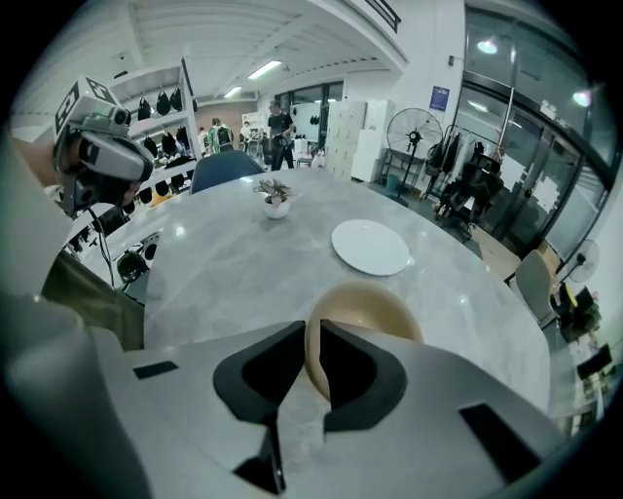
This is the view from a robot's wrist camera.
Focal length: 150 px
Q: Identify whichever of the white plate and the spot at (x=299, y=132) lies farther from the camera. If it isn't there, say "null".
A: The spot at (x=299, y=132)
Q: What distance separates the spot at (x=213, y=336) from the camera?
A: 15 centimeters
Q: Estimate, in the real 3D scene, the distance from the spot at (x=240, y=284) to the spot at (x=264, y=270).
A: 4 centimeters
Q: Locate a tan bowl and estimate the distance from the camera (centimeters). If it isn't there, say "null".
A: (x=372, y=307), 14 centimeters
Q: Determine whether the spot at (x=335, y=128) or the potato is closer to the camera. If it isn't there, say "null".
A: null
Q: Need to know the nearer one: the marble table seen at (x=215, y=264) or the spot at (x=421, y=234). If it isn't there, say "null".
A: The marble table seen at (x=215, y=264)
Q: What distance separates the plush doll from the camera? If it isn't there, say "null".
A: null
